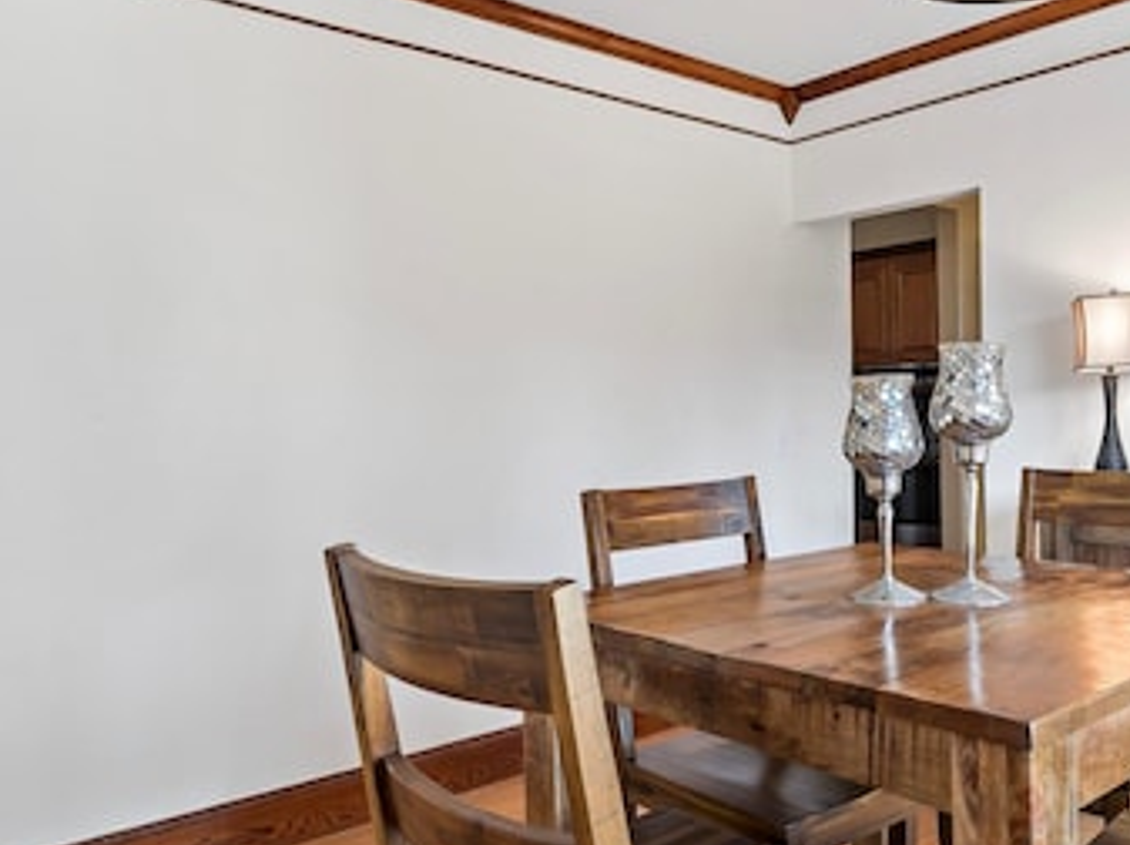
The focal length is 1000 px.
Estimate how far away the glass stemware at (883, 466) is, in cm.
158.2
